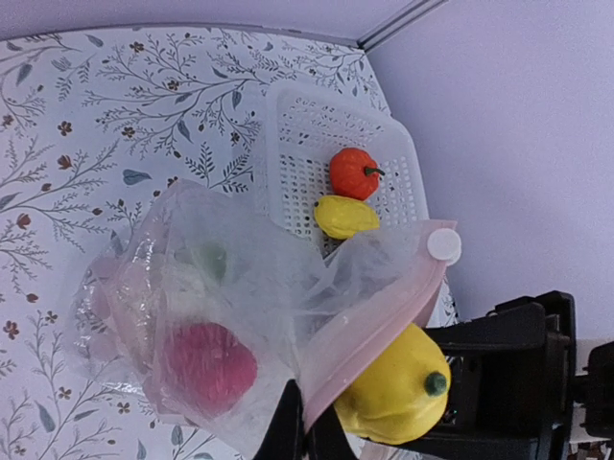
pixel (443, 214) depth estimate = 69.9 cm
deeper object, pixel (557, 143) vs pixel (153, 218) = pixel (557, 143)
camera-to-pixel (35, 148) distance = 25.2 cm
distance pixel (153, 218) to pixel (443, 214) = 61.2 cm
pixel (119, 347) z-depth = 25.7 cm
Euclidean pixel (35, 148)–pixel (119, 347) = 22.0 cm
